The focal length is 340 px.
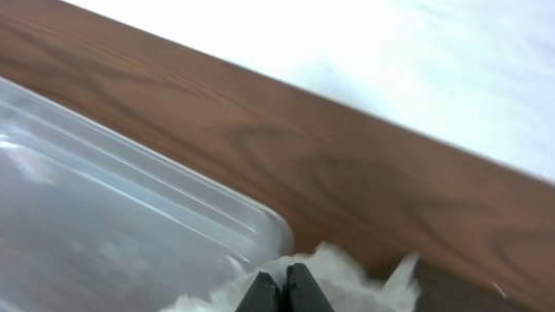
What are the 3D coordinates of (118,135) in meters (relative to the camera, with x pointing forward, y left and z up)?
(0.351, 0.165, 0.021)

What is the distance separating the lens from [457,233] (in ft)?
1.090

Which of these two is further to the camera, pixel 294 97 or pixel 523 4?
pixel 294 97

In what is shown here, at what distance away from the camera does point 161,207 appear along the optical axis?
307mm

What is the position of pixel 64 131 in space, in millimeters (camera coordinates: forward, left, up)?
(347, 219, 25)

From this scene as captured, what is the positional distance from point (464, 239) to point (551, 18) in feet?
0.670

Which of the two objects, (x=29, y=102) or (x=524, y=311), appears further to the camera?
(x=29, y=102)

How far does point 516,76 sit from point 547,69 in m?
0.022

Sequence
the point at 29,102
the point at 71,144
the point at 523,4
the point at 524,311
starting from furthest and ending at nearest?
the point at 29,102 > the point at 71,144 > the point at 524,311 > the point at 523,4

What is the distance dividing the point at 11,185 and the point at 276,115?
0.266 m

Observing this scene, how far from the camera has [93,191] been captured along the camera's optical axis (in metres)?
0.311

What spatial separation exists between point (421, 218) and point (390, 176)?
0.053 metres

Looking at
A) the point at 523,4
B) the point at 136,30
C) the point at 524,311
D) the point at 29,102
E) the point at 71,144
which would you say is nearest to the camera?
the point at 523,4

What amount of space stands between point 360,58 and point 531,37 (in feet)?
0.477

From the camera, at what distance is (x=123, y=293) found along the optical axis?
266 mm

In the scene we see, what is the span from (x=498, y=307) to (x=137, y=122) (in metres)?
0.392

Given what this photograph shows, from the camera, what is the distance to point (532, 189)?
37.1 centimetres

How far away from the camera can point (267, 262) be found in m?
0.292

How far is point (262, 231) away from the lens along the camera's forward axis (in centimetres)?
31.1

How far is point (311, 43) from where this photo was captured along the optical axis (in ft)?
1.186

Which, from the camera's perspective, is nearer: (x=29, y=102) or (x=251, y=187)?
(x=251, y=187)

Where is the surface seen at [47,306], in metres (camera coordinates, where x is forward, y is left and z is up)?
(0.256, 0.176, -0.115)

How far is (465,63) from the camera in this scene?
1.026ft
